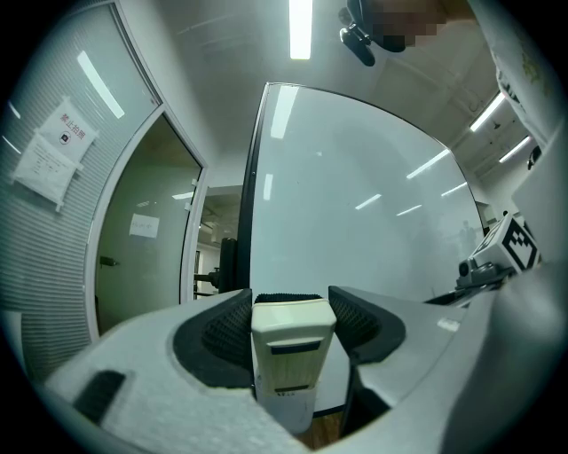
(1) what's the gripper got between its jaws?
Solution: a whitish block-shaped object with a dark top
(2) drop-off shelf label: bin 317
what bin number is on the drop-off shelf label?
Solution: bin 317
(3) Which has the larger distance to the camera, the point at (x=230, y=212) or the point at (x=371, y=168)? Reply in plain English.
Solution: From the camera's viewpoint, the farther of the point at (x=230, y=212) and the point at (x=371, y=168) is the point at (x=230, y=212).
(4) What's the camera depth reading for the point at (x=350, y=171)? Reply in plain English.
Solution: Seen from the camera, the point at (x=350, y=171) lies at a depth of 9.6 in.
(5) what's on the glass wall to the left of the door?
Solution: there are white paper signs stuck on the glass wall next to the door.
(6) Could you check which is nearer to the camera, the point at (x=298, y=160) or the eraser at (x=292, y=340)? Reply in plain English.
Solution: In the depth comparison of the point at (x=298, y=160) and the eraser at (x=292, y=340), the closer one is the eraser at (x=292, y=340).
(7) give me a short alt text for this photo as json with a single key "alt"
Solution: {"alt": "fisheye view from a gripper in front of a large whiteboard in an office with glass walls"}
